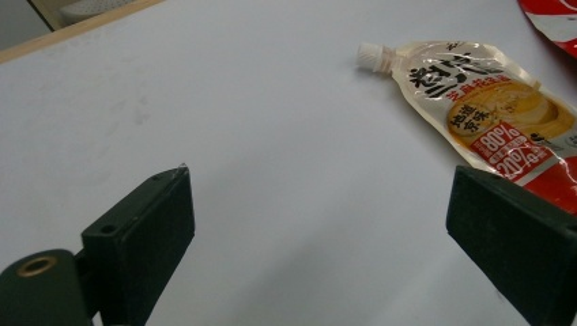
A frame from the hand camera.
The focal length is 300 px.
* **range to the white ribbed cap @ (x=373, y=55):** 8.6 in
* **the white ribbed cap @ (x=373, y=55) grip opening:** 0.9 in
